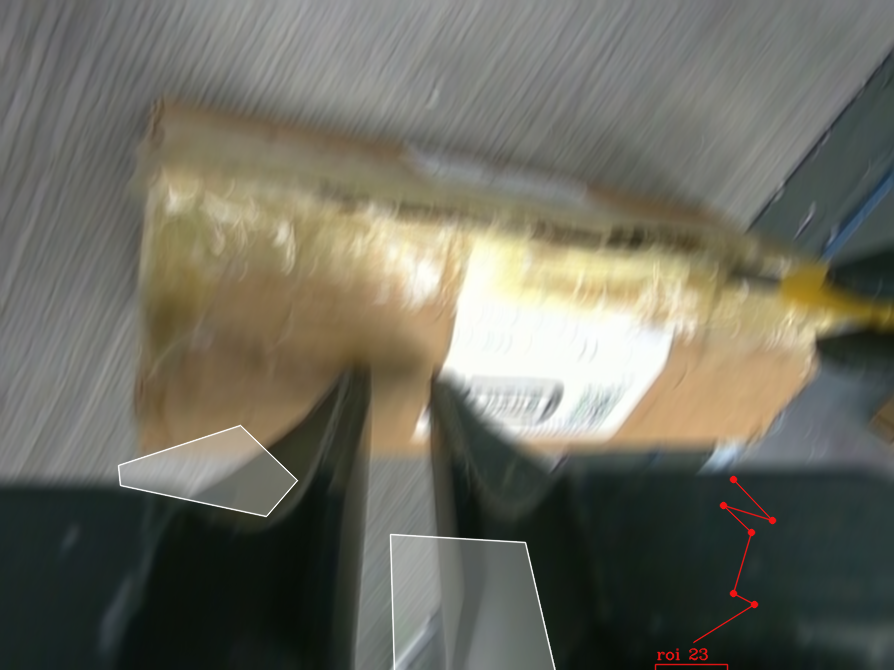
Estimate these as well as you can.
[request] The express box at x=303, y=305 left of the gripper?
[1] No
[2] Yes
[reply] 2
